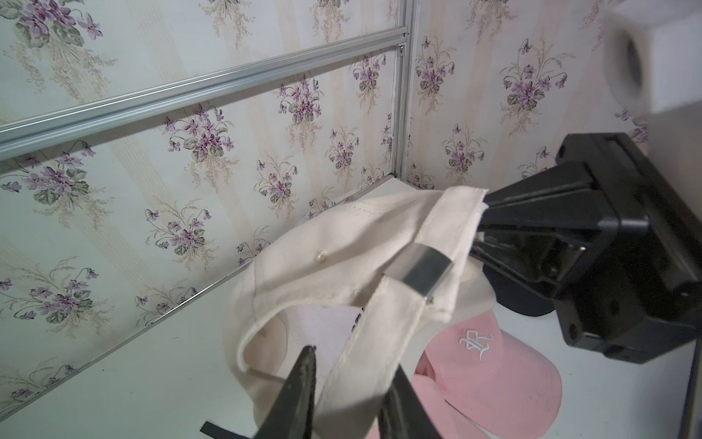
Which of the spot at (362,366) and the spot at (193,238) is the camera farther from? Answer: The spot at (193,238)
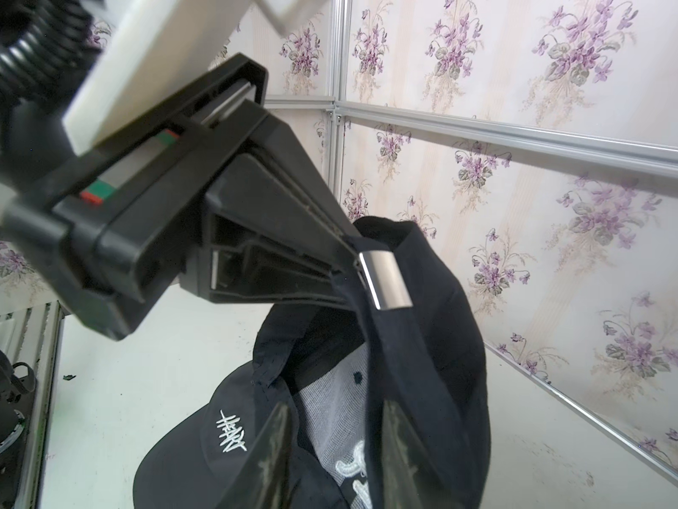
Which of the spot at (487,149) and the spot at (588,174) is the camera farther from? Answer: The spot at (487,149)
